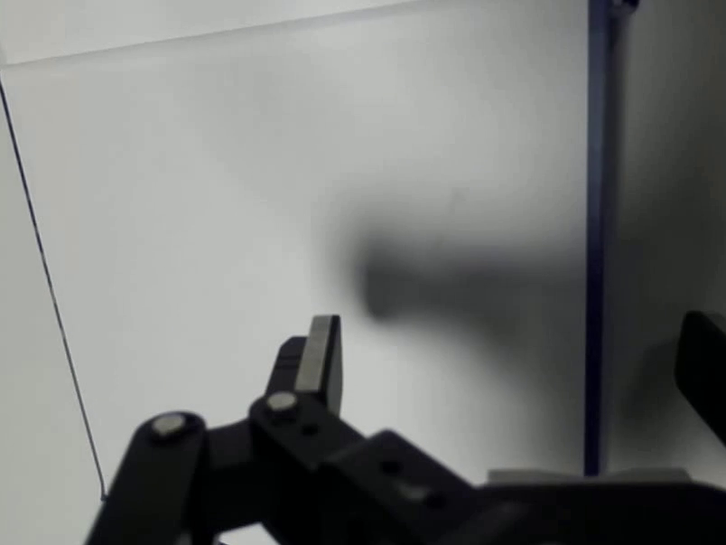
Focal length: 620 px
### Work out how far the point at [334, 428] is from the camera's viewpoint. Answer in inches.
~4.3 inches

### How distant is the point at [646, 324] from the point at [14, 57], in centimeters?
~27.6 centimeters

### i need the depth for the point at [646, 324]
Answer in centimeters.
~15.8 centimeters

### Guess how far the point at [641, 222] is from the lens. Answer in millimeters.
~155 millimeters

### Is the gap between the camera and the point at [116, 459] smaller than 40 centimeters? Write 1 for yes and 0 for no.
1

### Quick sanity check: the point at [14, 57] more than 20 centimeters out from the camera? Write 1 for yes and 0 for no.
1

